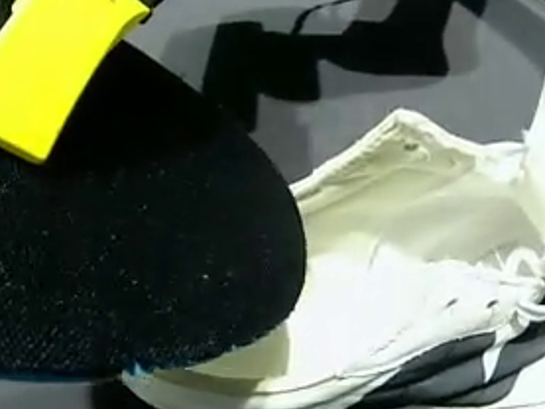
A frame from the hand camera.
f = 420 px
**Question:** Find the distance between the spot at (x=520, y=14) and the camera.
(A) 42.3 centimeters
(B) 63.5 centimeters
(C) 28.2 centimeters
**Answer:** A

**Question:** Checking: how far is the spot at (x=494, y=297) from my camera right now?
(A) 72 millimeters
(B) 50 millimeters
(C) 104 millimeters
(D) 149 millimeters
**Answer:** C

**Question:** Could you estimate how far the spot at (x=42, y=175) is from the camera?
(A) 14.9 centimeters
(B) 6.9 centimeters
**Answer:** B

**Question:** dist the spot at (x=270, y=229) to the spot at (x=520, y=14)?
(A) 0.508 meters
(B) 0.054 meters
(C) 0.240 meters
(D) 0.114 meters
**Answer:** A

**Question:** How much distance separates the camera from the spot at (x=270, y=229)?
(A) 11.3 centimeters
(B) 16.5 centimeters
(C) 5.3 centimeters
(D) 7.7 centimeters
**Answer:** A

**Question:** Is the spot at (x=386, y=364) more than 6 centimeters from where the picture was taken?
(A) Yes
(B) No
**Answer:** A

